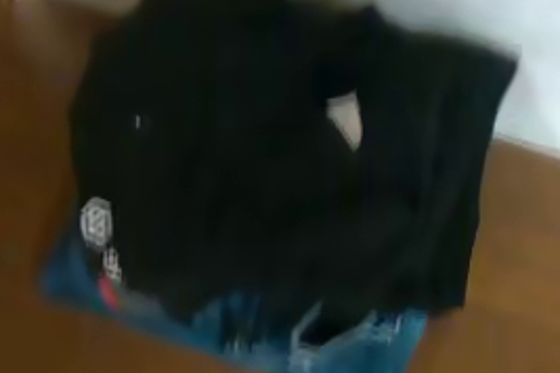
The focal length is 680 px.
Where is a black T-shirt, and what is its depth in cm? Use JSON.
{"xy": [277, 158], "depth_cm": 40.8}
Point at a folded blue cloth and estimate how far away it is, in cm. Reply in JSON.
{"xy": [332, 346], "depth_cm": 46.1}
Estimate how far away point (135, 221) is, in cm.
42.0
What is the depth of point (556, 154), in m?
0.585
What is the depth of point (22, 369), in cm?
51.4
